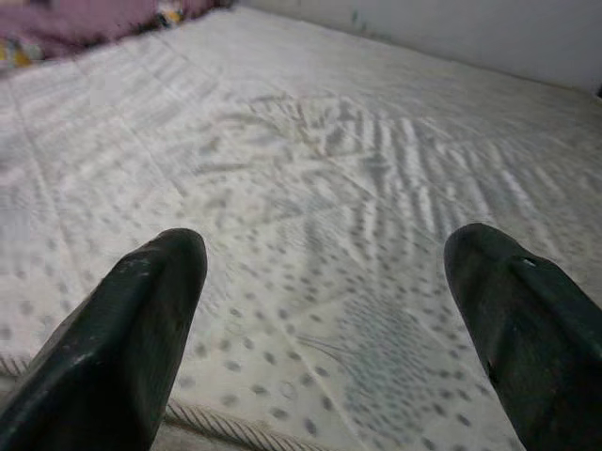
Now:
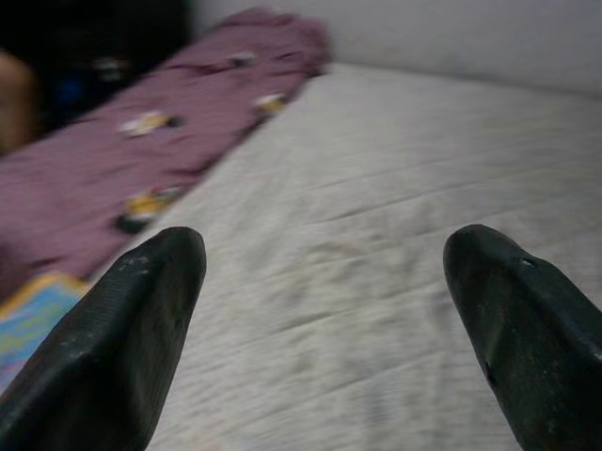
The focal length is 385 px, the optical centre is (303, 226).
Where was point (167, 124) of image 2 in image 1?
[29, 1]
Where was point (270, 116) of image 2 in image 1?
[168, 25]
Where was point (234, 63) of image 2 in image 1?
out of view
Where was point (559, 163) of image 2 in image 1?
[455, 97]
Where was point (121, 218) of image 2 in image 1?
out of view
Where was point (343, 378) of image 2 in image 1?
[268, 216]
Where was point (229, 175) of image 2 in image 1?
[116, 58]
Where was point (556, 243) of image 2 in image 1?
[465, 140]
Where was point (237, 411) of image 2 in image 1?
[124, 241]
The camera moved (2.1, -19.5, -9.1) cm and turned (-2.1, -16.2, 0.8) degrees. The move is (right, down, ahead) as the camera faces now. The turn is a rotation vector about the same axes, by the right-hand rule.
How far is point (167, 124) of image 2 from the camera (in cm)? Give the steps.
Same point in image 1: (29, 1)
Lens distortion: small
Without the rotation = (29, 1) rotated by (2.1, 16.2, -0.8) degrees = (162, 18)
Shift in y = 18 - 124 = -106 px
Pixels from centre = 18 - 226 = -208 px
Depth = (focal length * move down - pixels from centre * move ahead) / shift = (385 * (-19.5) - (-208) * (-9.1)) / (-106) = (-7507.5 - 1892.8) / (-106) = -9400.3 / (-106) = 88.7 cm
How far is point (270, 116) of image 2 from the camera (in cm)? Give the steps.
Same point in image 1: (168, 25)
Lens distortion: small
Without the rotation = (168, 25) rotated by (2.1, 16.2, -0.8) degrees = (278, 20)
Shift in y = 20 - 116 = -96 px
Pixels from centre = 20 - 226 = -206 px
Depth = (focal length * move down - pixels from centre * move ahead) / shift = (385 * (-19.5) - (-206) * (-9.1)) / (-96) = (-7507.5 - 1874.6) / (-96) = -9382.1 / (-96) = 97.7 cm
